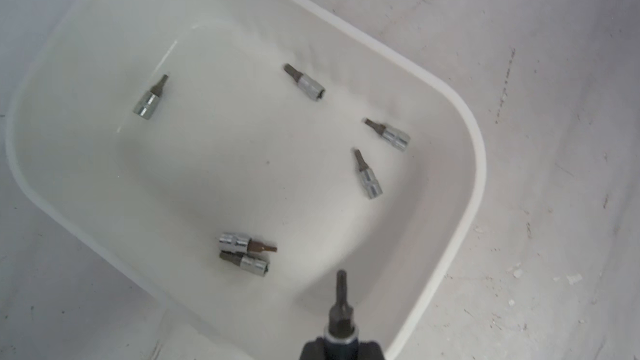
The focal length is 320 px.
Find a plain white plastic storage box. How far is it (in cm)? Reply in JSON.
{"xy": [240, 160], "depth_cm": 23.4}
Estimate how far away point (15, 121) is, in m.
0.179
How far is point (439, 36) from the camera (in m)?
0.241
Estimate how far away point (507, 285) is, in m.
0.217
